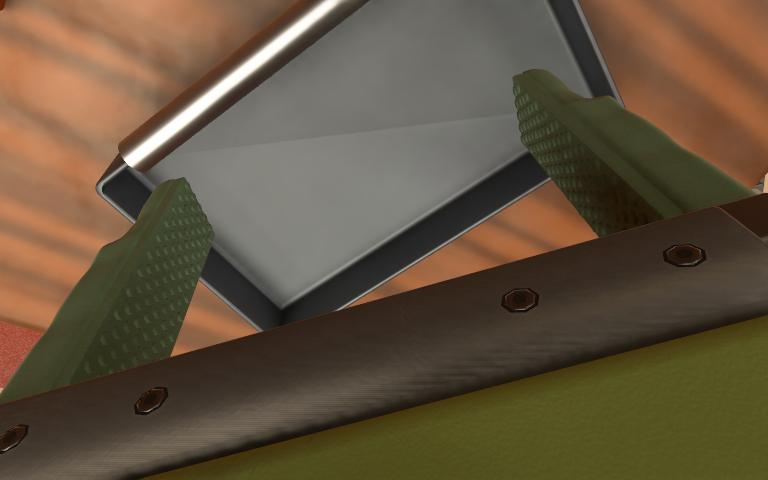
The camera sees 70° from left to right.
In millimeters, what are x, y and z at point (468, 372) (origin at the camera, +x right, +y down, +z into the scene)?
(10, 15, 62)

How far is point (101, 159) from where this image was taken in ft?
0.905

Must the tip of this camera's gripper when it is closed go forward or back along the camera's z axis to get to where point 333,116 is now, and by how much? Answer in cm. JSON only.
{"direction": "forward", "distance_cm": 9.0}

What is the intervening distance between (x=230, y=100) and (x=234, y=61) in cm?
1.6

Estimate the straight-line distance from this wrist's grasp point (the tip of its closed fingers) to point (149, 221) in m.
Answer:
0.067

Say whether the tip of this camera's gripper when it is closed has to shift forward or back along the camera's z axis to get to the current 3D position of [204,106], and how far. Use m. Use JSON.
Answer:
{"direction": "forward", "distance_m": 0.035}

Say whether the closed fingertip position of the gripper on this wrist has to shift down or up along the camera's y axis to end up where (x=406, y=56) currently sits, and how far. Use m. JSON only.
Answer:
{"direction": "up", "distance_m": 0.061}

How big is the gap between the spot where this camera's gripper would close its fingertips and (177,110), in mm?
86

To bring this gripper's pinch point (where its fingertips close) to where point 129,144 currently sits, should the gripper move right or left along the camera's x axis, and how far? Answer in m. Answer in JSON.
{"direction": "left", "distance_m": 0.095}

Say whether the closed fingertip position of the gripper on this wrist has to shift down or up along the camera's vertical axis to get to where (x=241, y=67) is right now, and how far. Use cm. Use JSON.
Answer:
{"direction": "up", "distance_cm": 4.0}

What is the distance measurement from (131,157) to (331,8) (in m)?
0.102

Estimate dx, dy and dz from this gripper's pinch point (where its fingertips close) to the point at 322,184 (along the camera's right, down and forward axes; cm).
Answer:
(-2.3, -0.3, 11.0)

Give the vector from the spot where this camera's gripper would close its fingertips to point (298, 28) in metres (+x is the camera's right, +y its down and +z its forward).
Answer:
(-0.023, -0.053, 0.024)

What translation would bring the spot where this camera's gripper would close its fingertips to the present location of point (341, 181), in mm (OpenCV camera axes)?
(-13, -4, 110)

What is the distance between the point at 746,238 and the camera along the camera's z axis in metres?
0.067

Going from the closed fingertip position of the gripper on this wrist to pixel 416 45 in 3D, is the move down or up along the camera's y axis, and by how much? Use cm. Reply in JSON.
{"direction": "up", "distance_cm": 6.5}

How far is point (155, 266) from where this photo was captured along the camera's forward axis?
146 millimetres

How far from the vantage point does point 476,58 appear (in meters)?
0.267

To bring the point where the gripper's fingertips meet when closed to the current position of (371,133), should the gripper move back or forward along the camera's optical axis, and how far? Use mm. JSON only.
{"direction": "forward", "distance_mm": 97}
